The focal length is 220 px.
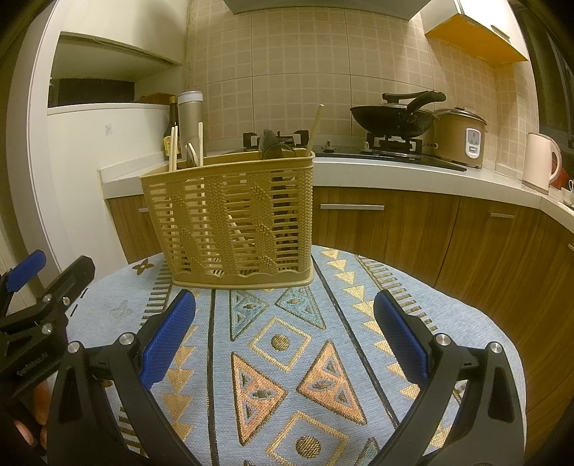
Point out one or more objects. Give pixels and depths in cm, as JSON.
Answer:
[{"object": "tan slotted utensil caddy", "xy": [229, 218], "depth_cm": 21.3}, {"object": "dark ladle", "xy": [269, 142], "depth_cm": 20.2}, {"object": "round table", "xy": [448, 308], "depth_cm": 19.3}]

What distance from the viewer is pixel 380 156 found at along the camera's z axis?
0.477m

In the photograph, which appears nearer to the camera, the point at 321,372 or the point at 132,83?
the point at 321,372

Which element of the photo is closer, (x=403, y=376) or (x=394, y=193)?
(x=403, y=376)

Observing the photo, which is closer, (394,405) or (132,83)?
(394,405)

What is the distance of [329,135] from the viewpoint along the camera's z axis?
922 millimetres

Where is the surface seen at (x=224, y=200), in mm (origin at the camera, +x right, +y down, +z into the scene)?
(-58, -31, 204)

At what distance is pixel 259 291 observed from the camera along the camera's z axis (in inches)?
9.83

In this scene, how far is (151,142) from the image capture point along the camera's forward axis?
27.90 inches

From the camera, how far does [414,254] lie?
508 millimetres

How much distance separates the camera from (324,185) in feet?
1.441

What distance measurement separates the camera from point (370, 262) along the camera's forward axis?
28.4 centimetres

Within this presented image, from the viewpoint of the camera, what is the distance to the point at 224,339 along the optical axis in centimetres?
19.0

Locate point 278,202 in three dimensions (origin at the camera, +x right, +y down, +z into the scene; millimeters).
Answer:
(-6, -29, 207)

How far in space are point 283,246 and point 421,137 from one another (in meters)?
0.952

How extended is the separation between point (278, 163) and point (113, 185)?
57.2cm

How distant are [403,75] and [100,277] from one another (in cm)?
145.3

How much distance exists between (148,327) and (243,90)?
3.493 feet
